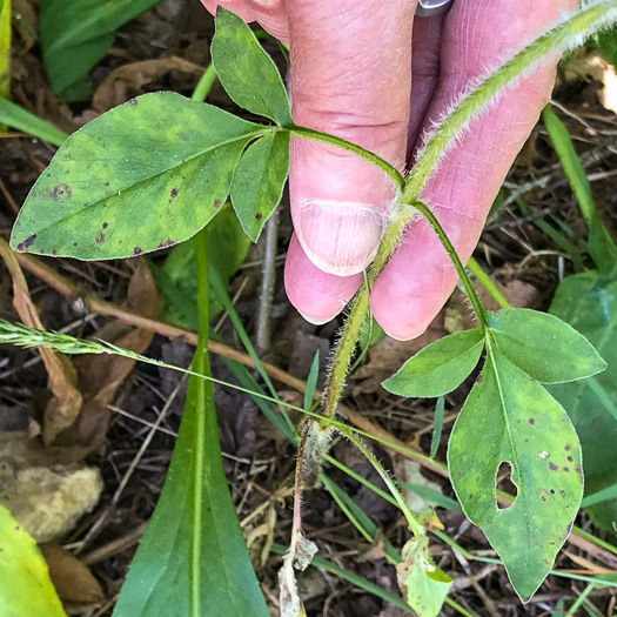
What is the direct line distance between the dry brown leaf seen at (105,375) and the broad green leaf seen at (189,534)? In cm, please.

Around 4.7cm, point to point.

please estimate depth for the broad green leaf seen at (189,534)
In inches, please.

Roughly 7.8in from the viewpoint.

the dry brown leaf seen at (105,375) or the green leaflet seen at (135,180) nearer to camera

I'd say the green leaflet.

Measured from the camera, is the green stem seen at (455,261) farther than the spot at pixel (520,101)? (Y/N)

N

